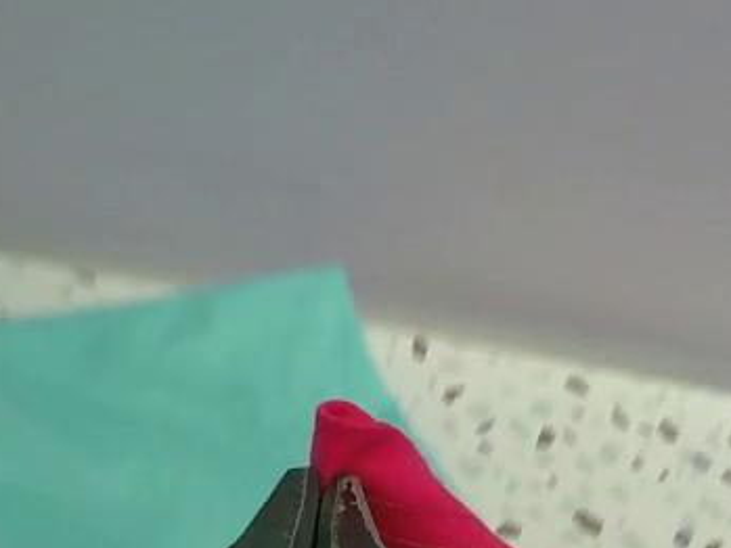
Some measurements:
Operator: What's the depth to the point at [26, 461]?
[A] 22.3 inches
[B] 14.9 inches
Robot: [B] 14.9 inches
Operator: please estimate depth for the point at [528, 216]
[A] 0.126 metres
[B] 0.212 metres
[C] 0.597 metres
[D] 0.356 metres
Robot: [C] 0.597 metres
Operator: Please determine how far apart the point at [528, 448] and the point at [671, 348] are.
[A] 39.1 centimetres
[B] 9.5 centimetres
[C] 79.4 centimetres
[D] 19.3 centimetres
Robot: [D] 19.3 centimetres
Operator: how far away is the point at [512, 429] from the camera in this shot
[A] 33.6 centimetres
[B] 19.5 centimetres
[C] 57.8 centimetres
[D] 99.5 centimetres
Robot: [C] 57.8 centimetres
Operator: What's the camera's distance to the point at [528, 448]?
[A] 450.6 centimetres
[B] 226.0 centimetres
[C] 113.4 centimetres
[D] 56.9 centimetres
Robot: [D] 56.9 centimetres
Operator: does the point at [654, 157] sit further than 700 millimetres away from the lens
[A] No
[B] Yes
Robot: [A] No
